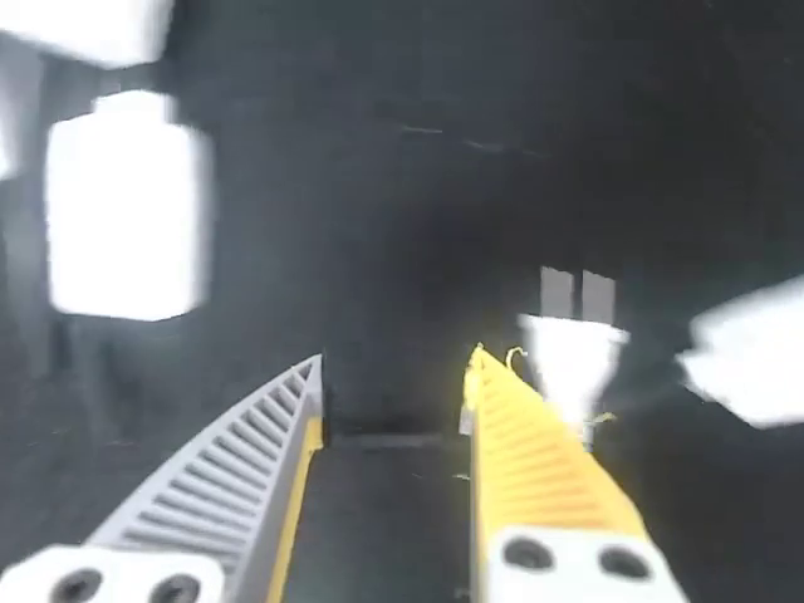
Input: To keep a tool well away from the white plug, on which side of the white block at (127, 202) should it wait, left or right in the image?
Output: left
Input: Suppose I mirror this picture across its vertical axis. Would the white plug then appear on the left or right?
Output: left
